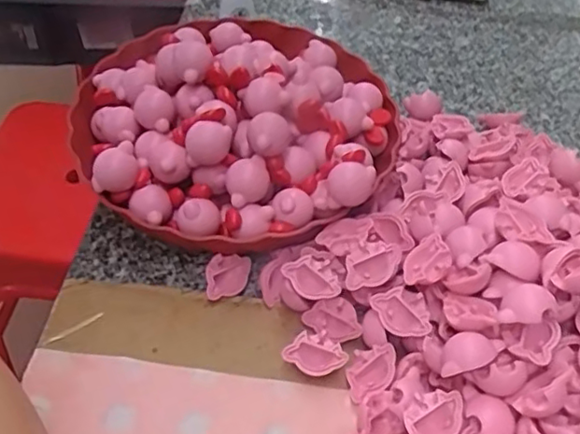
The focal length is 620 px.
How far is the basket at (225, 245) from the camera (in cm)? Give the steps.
Opposite edges: (69, 135), (400, 135)
Real span ≈ 25.2 cm
Apparent span = 400 − 69 = 331 px
Distance = focal length × real span / apparent span = 620 × 25.2 / 331 = 47.2 cm
